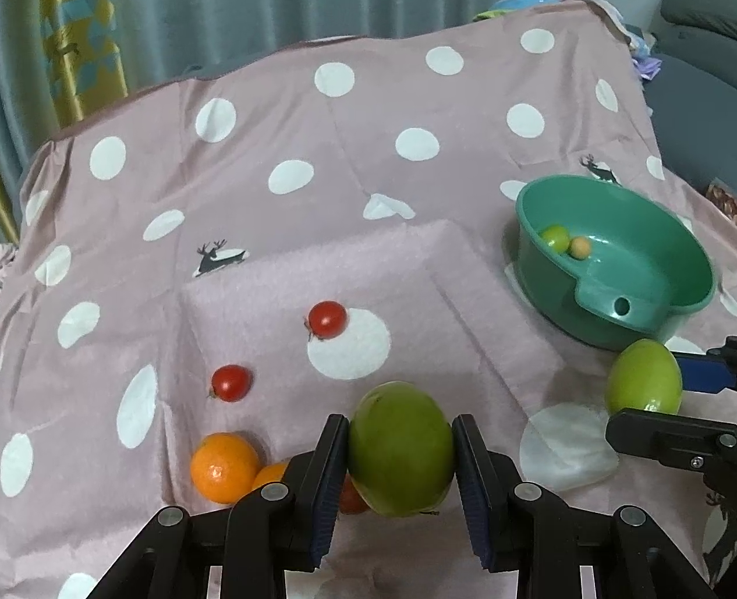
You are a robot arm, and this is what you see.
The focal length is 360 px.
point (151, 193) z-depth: 476 millimeters
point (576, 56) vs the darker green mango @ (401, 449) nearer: The darker green mango @ (401, 449)
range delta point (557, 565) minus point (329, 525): -32 millimeters
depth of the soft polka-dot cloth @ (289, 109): 504 millimeters
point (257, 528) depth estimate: 62 millimeters
